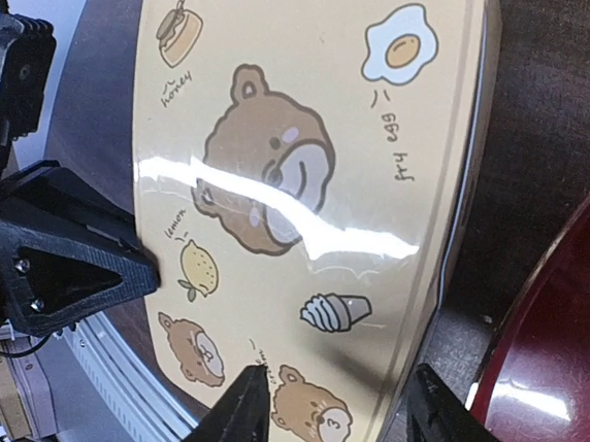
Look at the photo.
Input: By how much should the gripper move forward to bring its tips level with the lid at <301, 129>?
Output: Roughly 0.030 m ahead of the tips.
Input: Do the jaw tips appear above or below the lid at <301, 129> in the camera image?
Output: In the camera image, the jaw tips are below the lid at <301, 129>.
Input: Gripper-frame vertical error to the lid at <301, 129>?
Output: Go 0.066 m up.
